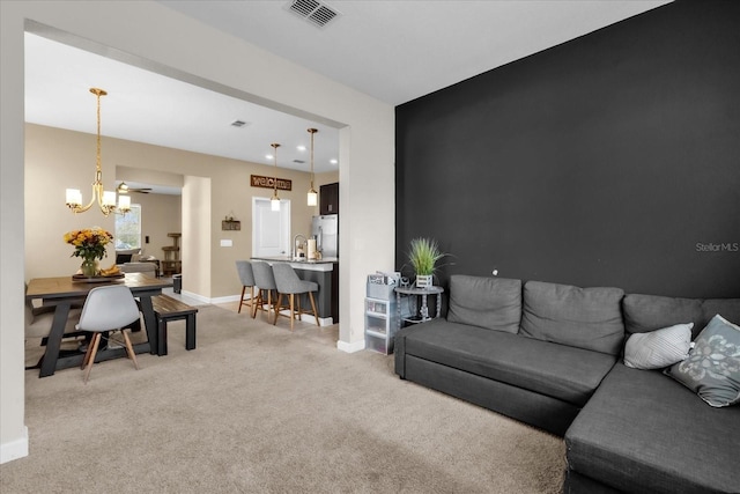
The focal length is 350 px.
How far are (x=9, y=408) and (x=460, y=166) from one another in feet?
12.5

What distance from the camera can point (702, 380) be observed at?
69.8 inches

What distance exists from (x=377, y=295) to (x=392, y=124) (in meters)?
2.11

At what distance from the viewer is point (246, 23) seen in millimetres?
2637

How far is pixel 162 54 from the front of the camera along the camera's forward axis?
242 cm

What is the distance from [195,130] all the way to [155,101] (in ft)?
3.48

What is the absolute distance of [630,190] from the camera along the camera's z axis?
8.53 feet

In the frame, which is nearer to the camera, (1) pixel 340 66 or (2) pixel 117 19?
(2) pixel 117 19

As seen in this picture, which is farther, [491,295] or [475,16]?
[491,295]

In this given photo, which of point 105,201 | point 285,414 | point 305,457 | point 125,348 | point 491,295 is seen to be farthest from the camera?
point 105,201

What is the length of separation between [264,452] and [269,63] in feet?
9.92

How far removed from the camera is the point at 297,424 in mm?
2312

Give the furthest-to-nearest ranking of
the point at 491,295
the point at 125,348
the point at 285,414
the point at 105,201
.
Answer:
1. the point at 105,201
2. the point at 125,348
3. the point at 491,295
4. the point at 285,414

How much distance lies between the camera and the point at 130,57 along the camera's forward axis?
91.6 inches

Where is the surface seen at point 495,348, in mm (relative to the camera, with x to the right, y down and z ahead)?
(927, 752, 2551)

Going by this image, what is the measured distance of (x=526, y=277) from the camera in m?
3.13

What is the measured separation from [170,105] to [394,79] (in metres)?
2.77

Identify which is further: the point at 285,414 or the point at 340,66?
the point at 340,66

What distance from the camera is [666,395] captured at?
1782 mm

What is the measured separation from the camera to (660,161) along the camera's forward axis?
2.47 metres

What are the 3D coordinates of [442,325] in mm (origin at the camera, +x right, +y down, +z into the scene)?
(663, 721, 3164)

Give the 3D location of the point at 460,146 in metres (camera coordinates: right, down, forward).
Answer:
(0.95, -1.05, 3.62)

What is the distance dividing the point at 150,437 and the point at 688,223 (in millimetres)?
3808
